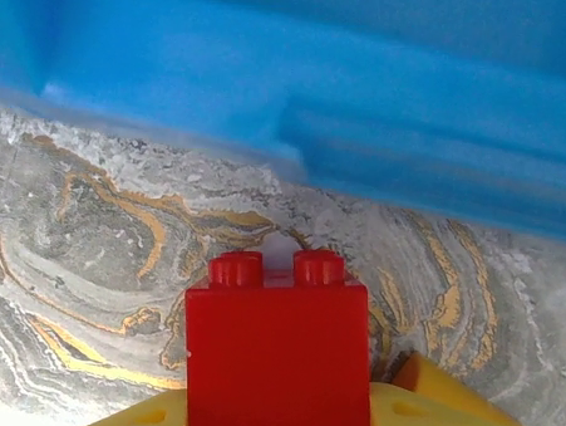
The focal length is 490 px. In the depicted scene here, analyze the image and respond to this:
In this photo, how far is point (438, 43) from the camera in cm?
11.4

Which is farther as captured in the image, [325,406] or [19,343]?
[19,343]

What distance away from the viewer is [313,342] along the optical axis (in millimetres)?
81

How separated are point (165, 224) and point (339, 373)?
5.6cm

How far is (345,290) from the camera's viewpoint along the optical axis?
82 mm

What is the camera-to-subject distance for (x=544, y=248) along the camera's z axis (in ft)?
0.377

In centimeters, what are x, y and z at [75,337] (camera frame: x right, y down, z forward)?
(-5.0, 3.0, 11.5)

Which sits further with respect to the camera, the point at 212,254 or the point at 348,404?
the point at 212,254

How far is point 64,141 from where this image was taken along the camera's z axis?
116 millimetres

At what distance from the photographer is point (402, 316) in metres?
0.115

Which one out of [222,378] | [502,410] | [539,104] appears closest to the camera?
[539,104]

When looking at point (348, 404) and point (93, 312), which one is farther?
point (93, 312)

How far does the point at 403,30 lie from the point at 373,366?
0.256ft

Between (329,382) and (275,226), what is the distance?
0.044 m

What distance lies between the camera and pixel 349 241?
0.115 metres

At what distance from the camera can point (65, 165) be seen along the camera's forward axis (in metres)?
0.116

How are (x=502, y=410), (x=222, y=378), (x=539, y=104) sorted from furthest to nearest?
(x=502, y=410) > (x=222, y=378) > (x=539, y=104)

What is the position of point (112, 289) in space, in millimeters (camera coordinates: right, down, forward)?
(-41, 18, 116)

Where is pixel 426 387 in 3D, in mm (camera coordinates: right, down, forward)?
(31, 37, 104)

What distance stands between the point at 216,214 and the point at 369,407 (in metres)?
0.057

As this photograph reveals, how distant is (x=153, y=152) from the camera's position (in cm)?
11.6
